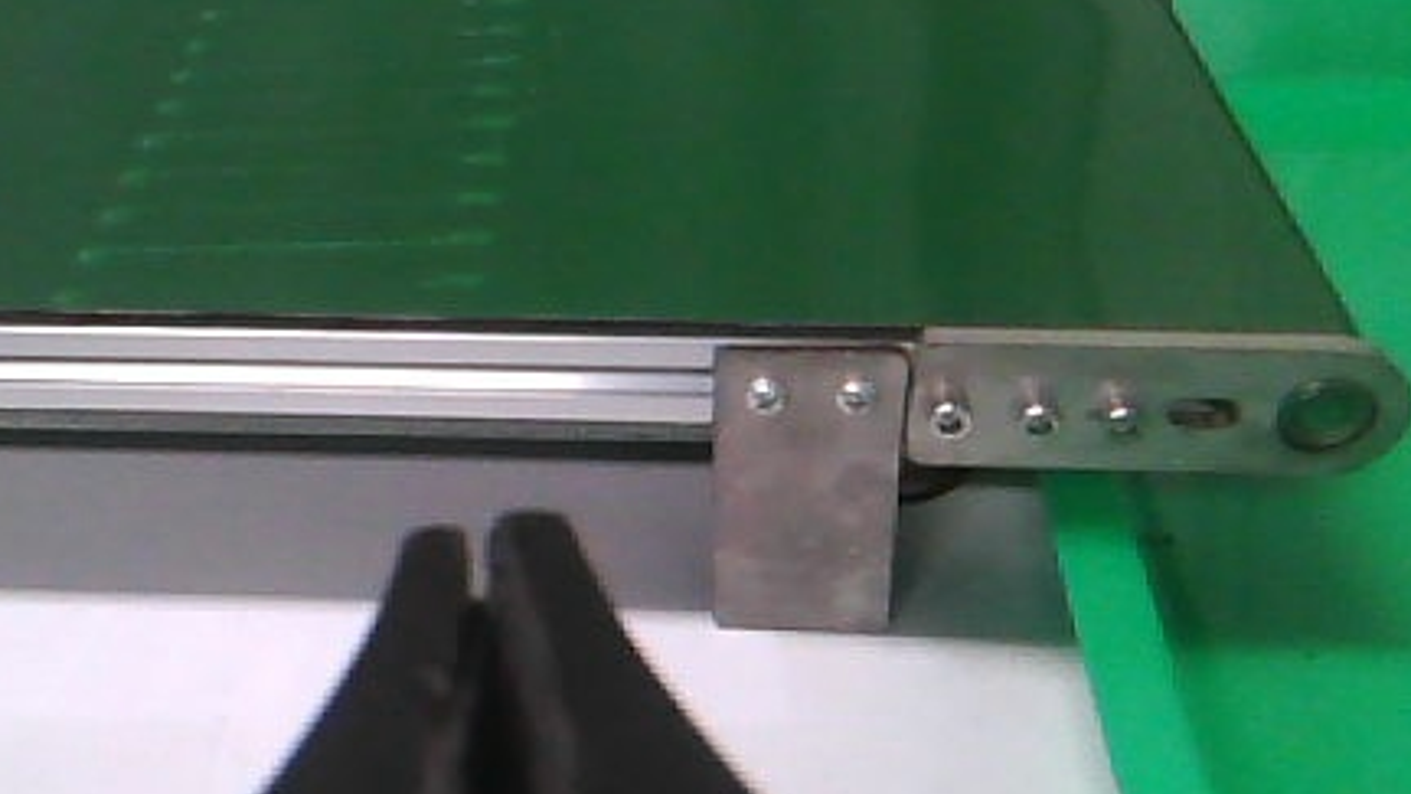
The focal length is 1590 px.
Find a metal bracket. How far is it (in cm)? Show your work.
Location: (805, 416)
Endpoints: (718, 486), (898, 489)
Size in the image = √((898 − 718)² + (489 − 486)²) = 180 px
Physical size ≈ 3.2 cm
Depth = focal length × physical size ÷ size in the image = 1590 × 3.2 ÷ 180 = 28.3 cm
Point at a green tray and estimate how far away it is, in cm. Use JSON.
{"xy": [1308, 651], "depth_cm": 30.0}
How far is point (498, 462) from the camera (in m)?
0.369
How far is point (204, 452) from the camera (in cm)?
37.6
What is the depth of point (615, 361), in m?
0.290
